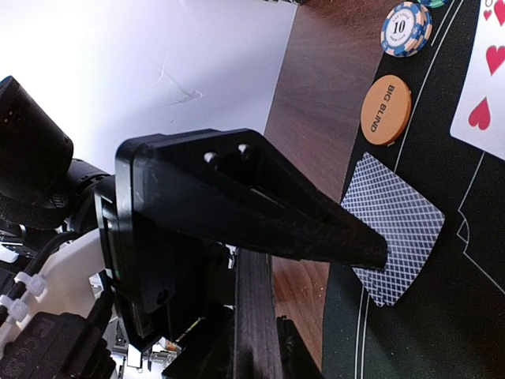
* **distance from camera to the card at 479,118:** 90 mm
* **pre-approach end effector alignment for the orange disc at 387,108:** right 82 mm, then up 72 mm
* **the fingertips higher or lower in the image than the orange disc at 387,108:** lower
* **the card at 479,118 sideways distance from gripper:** right 100 mm
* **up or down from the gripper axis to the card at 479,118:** up
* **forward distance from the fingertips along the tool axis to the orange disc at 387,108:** 100 mm
